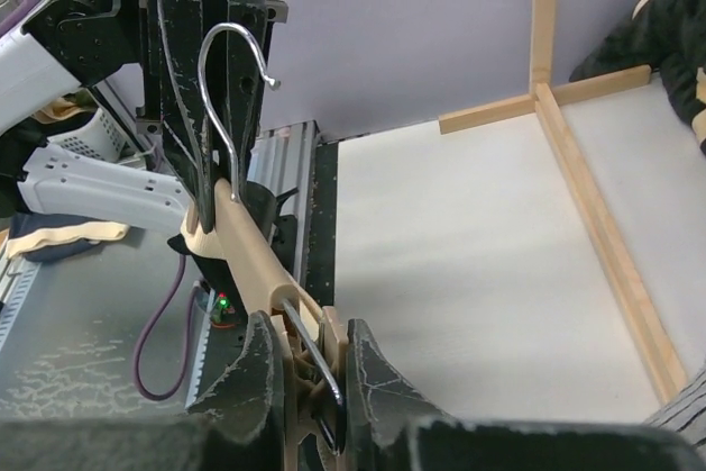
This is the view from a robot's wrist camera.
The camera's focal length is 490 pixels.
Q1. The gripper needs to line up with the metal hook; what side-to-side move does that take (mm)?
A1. Left by 50 millimeters

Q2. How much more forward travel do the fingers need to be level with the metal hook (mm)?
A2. 175 millimeters

